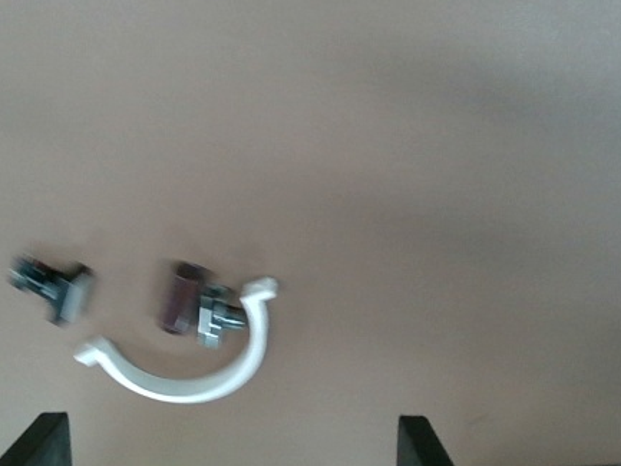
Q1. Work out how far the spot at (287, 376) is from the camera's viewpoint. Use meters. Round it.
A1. 0.55 m

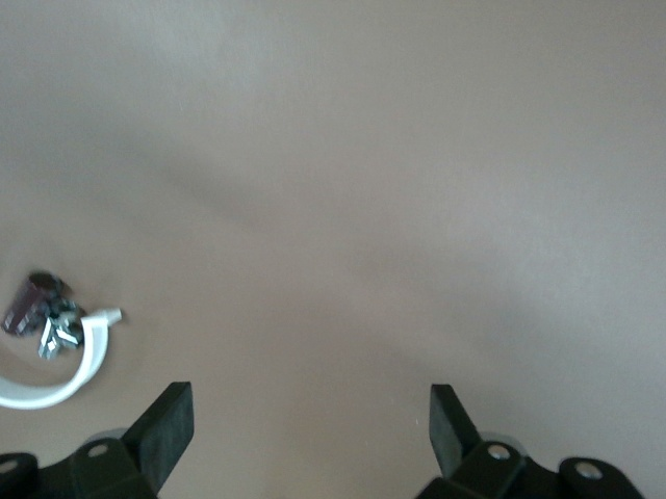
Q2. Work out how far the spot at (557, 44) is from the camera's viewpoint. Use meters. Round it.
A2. 0.34 m

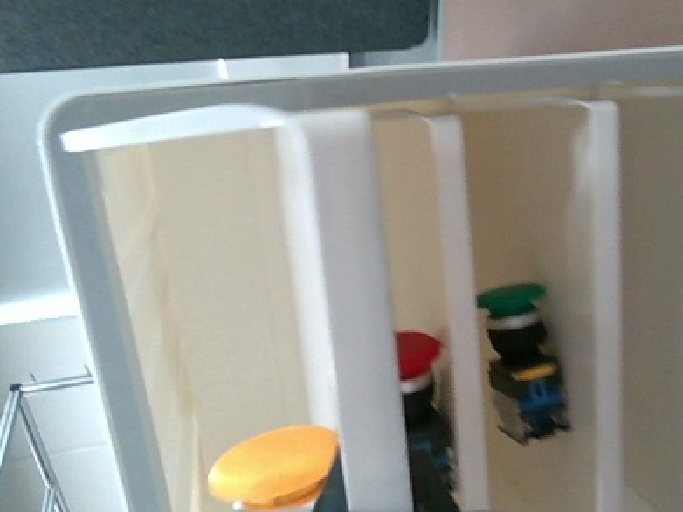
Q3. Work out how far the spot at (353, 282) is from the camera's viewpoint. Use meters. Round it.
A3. 0.12 m

